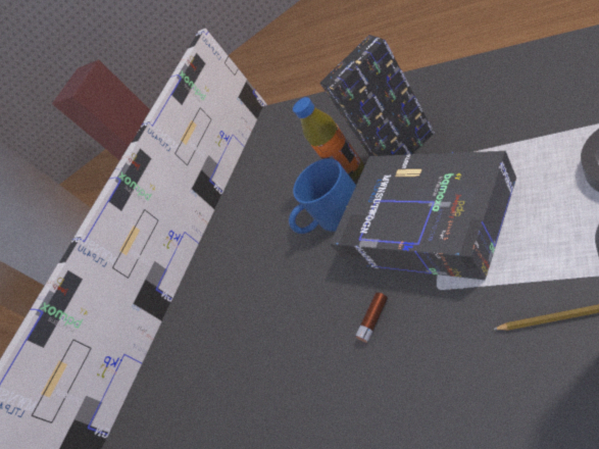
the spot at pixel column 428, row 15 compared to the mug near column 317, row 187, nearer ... The mug near column 317, row 187
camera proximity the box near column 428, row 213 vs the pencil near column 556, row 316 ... The pencil
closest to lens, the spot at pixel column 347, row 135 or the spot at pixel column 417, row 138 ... The spot at pixel column 417, row 138
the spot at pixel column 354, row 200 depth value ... 29.6 inches
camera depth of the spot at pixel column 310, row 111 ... 30.8 inches
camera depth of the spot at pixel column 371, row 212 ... 28.3 inches
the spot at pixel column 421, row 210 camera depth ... 26.4 inches
